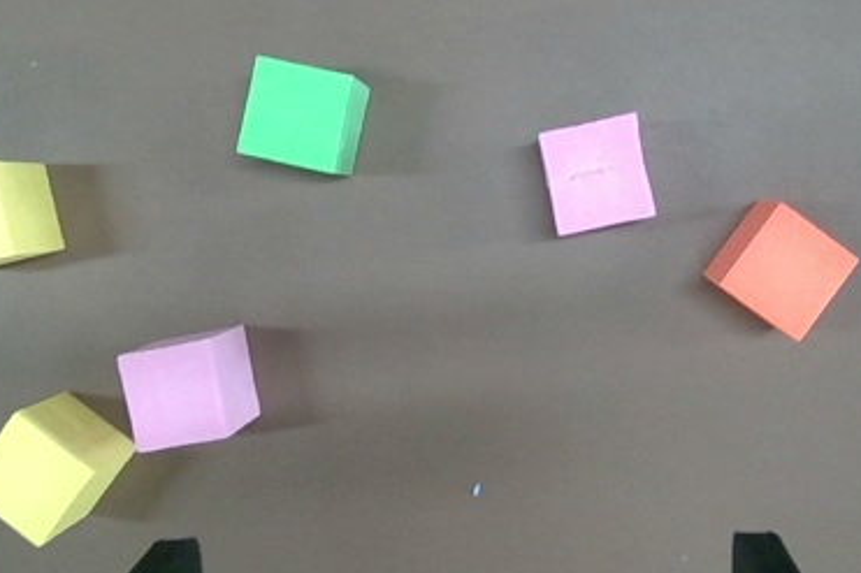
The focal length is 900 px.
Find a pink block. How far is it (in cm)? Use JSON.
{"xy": [592, 161], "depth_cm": 53.4}
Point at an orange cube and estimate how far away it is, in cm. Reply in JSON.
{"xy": [783, 267], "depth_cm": 53.1}
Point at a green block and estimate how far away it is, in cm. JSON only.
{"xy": [302, 114], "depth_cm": 53.6}
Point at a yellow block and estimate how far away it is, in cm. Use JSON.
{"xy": [54, 458], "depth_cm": 54.5}
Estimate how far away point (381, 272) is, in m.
0.60
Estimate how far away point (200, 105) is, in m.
0.60
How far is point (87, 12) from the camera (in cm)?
59.7
